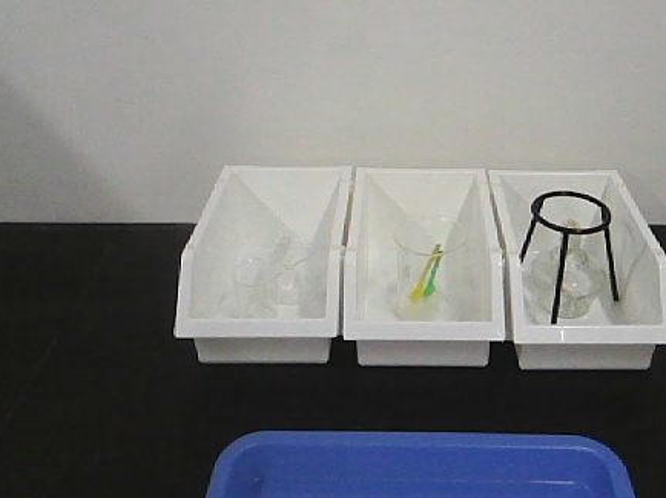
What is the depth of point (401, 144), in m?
0.956
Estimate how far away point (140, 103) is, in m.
0.936
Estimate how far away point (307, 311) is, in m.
0.832
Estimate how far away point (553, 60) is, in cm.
90.2
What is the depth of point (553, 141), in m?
0.946
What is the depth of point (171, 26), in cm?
89.3
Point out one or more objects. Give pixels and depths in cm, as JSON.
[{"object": "glass beaker in middle bin", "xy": [427, 284], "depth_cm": 81.9}, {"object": "glass flask in bin", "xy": [577, 298], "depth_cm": 83.1}, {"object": "black metal tripod stand", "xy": [536, 219], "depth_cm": 90.2}, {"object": "yellow plastic spatula", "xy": [418, 291], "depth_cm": 83.3}, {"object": "small glassware in left bin", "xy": [270, 285], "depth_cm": 82.8}, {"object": "green plastic spatula", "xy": [431, 285], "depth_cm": 83.7}]
